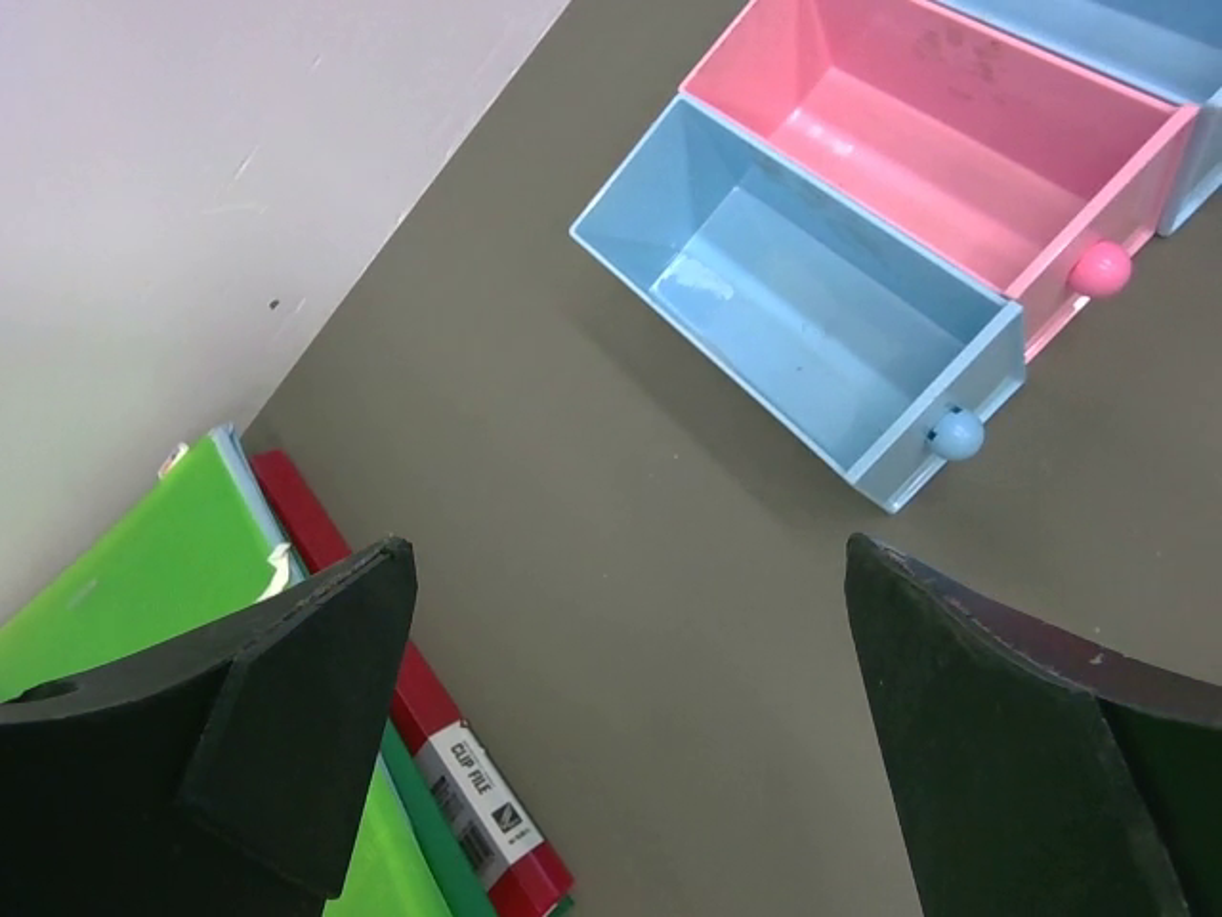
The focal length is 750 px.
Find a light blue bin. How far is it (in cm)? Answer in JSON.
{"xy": [875, 352], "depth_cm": 32.2}
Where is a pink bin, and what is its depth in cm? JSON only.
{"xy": [1016, 161], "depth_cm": 31.2}
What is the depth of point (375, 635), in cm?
12.8
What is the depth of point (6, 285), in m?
0.37
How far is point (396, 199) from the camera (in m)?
0.47
